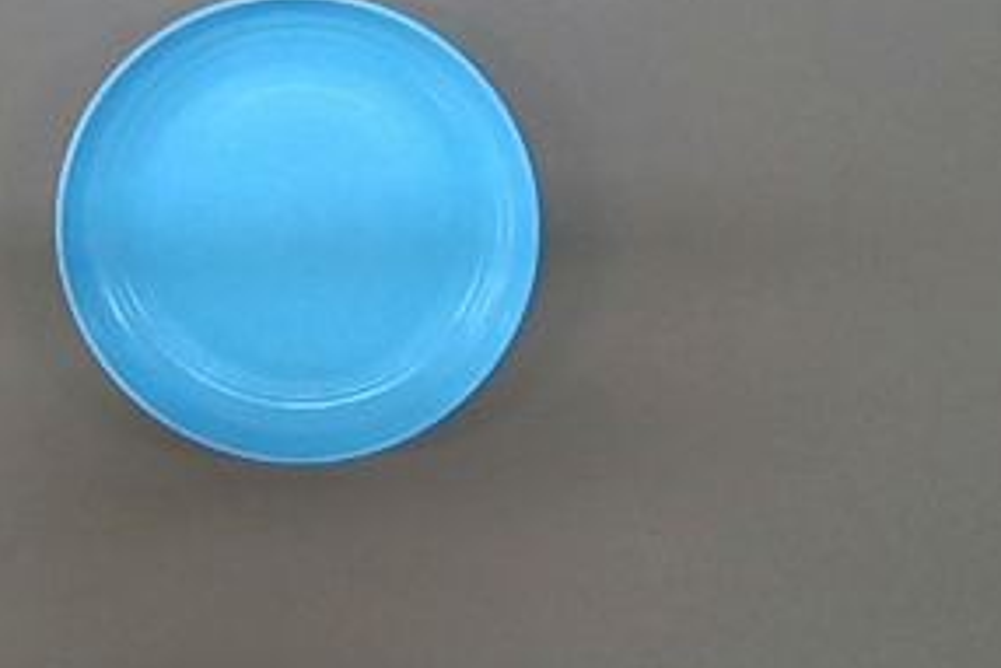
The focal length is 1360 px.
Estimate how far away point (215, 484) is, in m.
0.599
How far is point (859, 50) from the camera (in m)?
0.563
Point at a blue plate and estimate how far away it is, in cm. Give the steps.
Location: (299, 229)
Edge pixels: (54, 227), (540, 227)
Size in the image = 540 − 54 = 486 px
Physical size ≈ 19.9 cm
Depth = focal length × physical size / size in the image = 1360 × 19.9 / 486 = 55.7 cm
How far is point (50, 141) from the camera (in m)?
0.570
